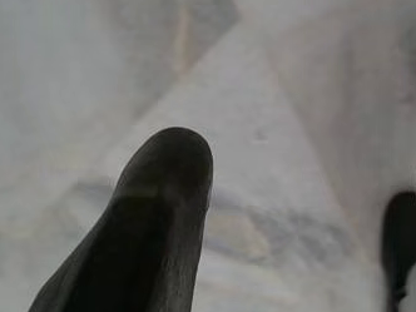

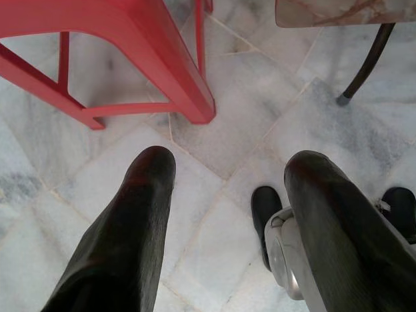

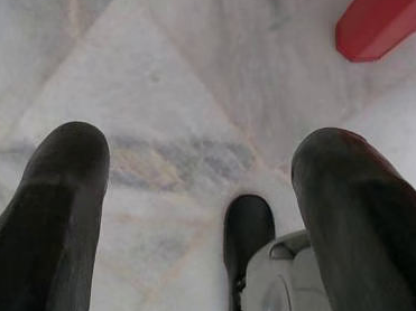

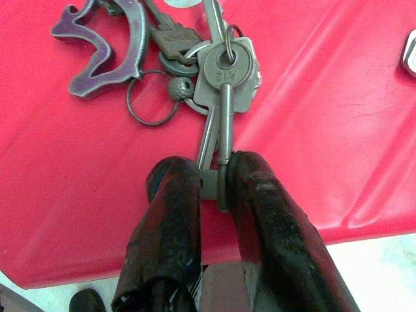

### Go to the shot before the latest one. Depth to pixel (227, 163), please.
approx. 67.5 centimeters

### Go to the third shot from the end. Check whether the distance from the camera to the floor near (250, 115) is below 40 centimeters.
no

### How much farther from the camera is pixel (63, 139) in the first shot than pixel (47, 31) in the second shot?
47.7 centimeters

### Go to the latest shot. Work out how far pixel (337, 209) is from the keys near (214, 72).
approx. 7.2 centimeters

